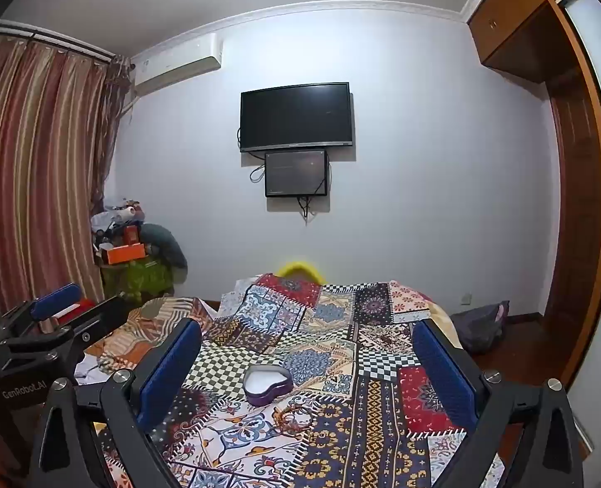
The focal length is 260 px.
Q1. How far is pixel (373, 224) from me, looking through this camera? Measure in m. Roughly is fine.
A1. Estimated at 1.59 m.

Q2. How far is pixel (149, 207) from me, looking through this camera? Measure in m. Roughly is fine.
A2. Estimated at 1.87 m.

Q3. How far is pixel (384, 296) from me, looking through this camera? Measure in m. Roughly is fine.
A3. Estimated at 0.93 m.

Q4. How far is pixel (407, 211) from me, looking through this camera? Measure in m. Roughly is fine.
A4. Estimated at 1.54 m.

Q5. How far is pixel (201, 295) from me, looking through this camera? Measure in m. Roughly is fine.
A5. Estimated at 1.91 m.

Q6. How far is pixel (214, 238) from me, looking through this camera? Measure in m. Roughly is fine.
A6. Estimated at 1.81 m.

